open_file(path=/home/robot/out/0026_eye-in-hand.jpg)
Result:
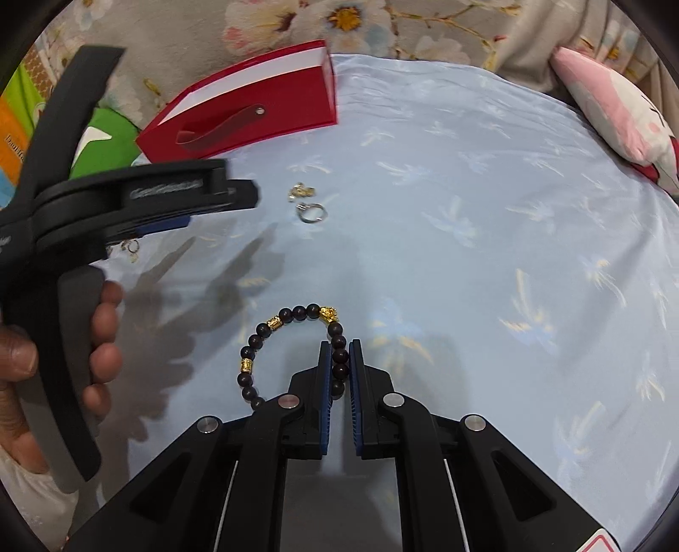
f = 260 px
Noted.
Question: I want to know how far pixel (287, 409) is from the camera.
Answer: 0.070 m

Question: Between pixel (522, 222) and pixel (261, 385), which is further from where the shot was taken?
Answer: pixel (522, 222)

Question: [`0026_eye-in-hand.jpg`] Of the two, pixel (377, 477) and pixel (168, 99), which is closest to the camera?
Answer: pixel (377, 477)

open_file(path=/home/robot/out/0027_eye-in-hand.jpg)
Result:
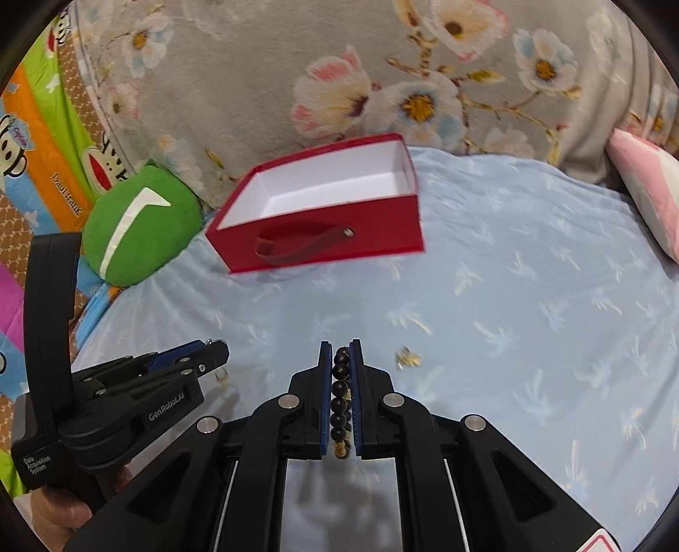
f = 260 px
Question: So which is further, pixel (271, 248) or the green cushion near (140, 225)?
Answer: the green cushion near (140, 225)

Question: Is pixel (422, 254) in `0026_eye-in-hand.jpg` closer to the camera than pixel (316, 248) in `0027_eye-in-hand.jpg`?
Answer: yes

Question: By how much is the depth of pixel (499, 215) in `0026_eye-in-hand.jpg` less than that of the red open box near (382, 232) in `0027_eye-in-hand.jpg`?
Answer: 0.168 m

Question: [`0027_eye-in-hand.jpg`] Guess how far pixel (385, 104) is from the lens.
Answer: 0.433 m

